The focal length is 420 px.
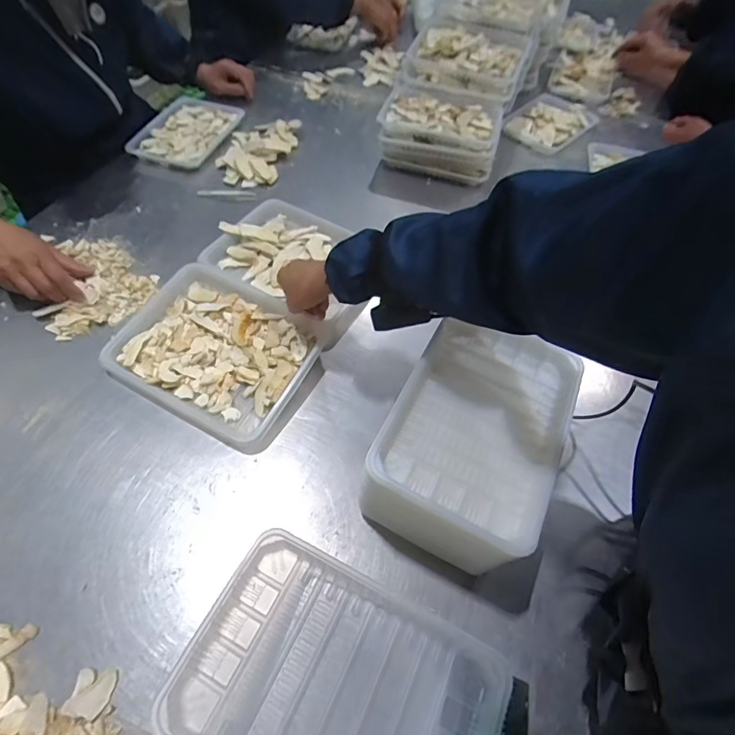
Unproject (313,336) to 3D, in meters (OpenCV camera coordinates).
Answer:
(-0.078, -0.045, 0.607)

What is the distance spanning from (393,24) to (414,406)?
1.28 m

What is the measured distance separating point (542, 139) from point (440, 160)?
0.32m

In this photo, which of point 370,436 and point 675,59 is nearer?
point 370,436

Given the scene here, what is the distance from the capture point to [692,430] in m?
0.20

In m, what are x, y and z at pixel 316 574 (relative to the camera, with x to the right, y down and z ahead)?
(-0.046, 0.188, 0.384)

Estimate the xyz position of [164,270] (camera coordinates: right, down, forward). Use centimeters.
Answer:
(-33.0, -15.7, 69.1)

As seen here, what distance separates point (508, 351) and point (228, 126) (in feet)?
2.58

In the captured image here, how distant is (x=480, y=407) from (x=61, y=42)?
0.89 metres

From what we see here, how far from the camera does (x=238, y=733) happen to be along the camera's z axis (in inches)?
12.48

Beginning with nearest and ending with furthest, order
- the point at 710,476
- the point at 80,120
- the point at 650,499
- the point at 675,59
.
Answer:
the point at 710,476
the point at 650,499
the point at 80,120
the point at 675,59

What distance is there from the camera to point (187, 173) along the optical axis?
0.83 metres

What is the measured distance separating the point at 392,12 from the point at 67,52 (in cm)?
90.5

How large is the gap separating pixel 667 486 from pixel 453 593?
310mm

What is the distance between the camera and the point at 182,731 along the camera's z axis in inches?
12.37

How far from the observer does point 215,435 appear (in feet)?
1.76

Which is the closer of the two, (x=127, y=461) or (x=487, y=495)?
(x=487, y=495)

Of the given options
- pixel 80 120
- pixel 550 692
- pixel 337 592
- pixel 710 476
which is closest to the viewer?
pixel 710 476

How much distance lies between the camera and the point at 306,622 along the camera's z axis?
36.1cm

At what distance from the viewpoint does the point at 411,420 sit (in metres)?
0.43

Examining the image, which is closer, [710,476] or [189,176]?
[710,476]

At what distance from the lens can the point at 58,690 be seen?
1.289 ft

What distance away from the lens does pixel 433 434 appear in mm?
425
